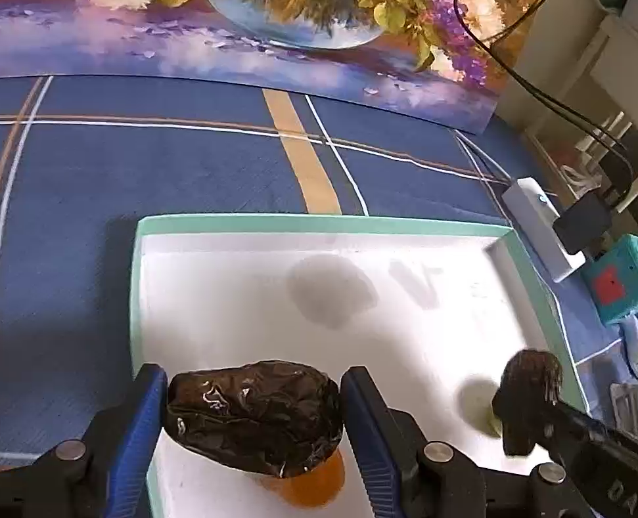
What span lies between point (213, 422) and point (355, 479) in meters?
0.121

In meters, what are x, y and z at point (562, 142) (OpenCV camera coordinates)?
(0.427, -0.196, 0.584)

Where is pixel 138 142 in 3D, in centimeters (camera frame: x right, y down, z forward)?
(-12.1, -8.1, 24.8)

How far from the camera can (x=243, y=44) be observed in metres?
0.309

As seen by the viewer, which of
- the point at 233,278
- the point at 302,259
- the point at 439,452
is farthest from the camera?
the point at 302,259

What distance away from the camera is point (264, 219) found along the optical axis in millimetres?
217

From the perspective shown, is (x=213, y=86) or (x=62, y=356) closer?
(x=62, y=356)

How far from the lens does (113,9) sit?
245 mm

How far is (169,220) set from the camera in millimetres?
190

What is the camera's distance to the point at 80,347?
166 millimetres

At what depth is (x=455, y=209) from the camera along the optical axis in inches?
14.02

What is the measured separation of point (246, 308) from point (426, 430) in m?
0.127

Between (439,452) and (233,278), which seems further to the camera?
(233,278)

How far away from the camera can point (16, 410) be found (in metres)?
0.135

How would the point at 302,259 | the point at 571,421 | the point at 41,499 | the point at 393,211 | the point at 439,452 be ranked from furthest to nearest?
the point at 393,211 → the point at 302,259 → the point at 571,421 → the point at 439,452 → the point at 41,499

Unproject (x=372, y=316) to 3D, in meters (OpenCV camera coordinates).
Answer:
(0.033, 0.035, 0.244)

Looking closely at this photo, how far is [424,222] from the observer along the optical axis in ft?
0.882

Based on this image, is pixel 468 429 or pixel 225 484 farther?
pixel 468 429

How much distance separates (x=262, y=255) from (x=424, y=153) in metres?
0.237

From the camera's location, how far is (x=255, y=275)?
8.88 inches

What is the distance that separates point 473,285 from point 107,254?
0.258 m

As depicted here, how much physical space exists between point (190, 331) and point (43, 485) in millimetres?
141

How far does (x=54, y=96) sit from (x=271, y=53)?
0.189 m
